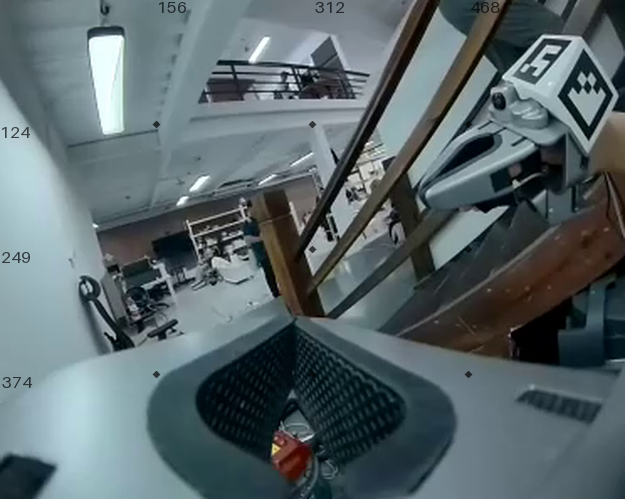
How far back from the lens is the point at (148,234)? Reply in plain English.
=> Around 5.24 m.
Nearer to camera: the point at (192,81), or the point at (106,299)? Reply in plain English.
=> The point at (192,81) is nearer.
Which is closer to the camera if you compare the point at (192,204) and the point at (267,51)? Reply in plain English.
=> The point at (267,51) is nearer.
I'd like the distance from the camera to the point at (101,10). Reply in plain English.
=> About 0.73 m from the camera.
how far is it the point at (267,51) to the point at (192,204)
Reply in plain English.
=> The distance is about 3.90 m.
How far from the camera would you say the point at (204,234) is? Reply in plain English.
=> I'd estimate 5.54 m.
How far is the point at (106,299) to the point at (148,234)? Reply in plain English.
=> ~3.39 m
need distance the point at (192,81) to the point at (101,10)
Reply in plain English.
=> The distance is about 0.88 m.
